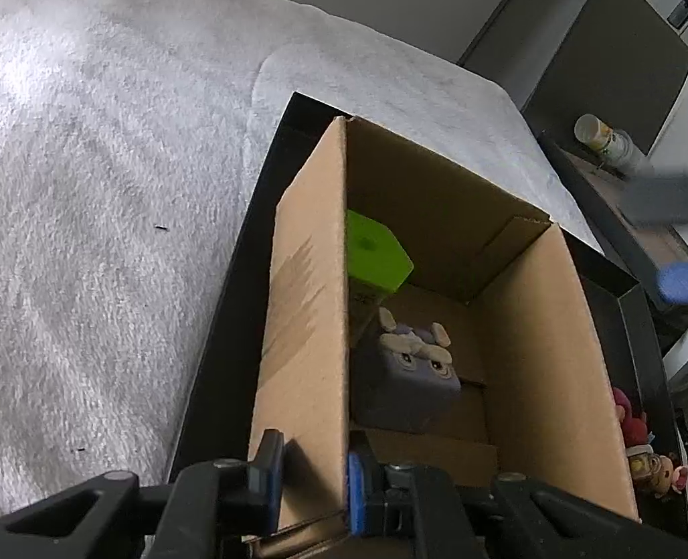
Prompt: Measure point (49, 252) to the bed at (22, 178), straight line. I need it in inches.
Response: 2.1in

Prompt: distance camera point (4, 108)
I need it in inches.
Response: 9.6in

Prompt: distance point (384, 511) and point (477, 460)
I need it in inches.
Response: 5.9in

Prompt: how far away is point (589, 337) from point (331, 248)
I need it in inches.
Response: 5.2in

